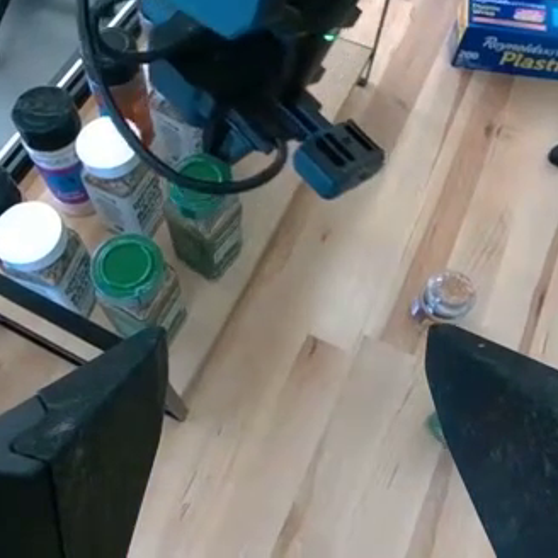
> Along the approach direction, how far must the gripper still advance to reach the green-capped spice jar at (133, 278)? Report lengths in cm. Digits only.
21.0
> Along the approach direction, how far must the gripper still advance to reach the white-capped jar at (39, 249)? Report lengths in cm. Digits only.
22.4
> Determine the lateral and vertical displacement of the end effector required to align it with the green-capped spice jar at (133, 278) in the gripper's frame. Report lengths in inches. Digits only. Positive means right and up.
-3.0, -2.7
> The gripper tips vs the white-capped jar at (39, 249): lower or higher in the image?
Lower
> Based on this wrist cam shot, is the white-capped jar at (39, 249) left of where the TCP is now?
Yes
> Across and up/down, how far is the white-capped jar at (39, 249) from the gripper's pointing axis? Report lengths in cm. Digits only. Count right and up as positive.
-13.5, -5.6
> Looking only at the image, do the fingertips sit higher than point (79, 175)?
No
